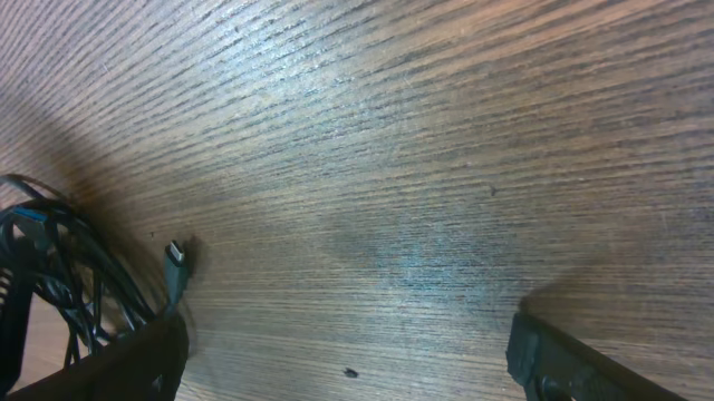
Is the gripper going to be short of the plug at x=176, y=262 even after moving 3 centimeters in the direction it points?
Yep.
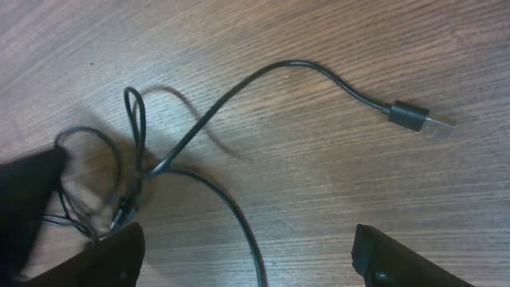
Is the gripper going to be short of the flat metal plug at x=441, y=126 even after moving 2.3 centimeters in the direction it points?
Yep.
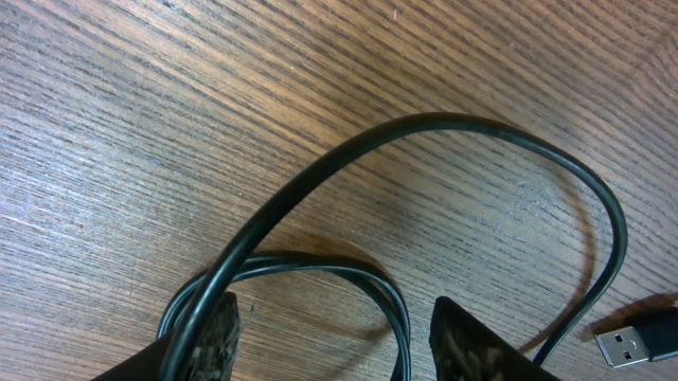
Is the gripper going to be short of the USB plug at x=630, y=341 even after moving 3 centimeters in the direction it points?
Nope.
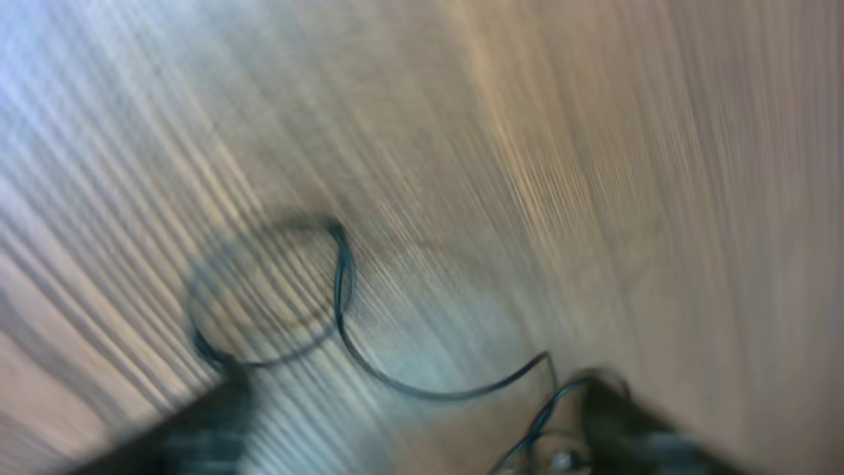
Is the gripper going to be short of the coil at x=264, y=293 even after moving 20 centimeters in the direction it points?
Nope.
